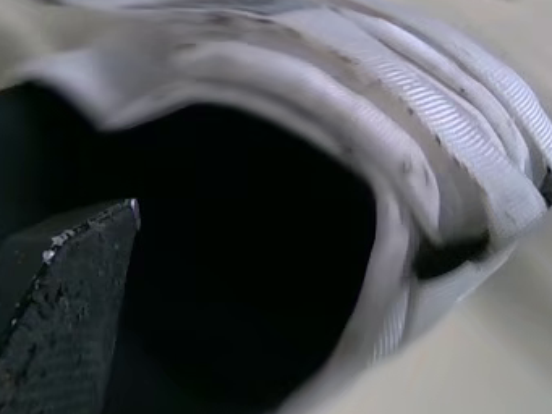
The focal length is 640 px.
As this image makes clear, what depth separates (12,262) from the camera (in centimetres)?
7.2

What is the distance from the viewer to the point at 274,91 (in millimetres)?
116

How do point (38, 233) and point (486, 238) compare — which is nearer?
point (38, 233)

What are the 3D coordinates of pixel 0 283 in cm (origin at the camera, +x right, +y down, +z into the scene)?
(-2.9, 0.8, 6.9)

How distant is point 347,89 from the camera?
114 millimetres

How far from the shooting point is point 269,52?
118 millimetres

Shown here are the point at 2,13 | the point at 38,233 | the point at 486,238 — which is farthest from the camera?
the point at 2,13

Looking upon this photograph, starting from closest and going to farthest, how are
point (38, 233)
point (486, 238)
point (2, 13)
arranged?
point (38, 233)
point (486, 238)
point (2, 13)

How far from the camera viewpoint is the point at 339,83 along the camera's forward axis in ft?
0.38

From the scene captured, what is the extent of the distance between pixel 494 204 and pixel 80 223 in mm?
69

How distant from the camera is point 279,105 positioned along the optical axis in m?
0.12

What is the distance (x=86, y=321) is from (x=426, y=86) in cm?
7.3

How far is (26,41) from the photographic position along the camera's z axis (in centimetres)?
17.5

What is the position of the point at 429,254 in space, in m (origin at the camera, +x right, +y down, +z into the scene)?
(0.027, 0.008, 0.111)

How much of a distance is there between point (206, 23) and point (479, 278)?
0.07m

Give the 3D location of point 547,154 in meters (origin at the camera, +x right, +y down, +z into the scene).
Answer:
(0.061, -0.012, 0.140)

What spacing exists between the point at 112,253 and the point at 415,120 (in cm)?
5.5

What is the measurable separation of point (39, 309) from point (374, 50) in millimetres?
77

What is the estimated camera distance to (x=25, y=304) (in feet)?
0.22

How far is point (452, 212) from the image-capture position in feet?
0.37

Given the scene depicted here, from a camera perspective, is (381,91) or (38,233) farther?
(381,91)

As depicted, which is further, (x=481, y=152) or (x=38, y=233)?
(x=481, y=152)
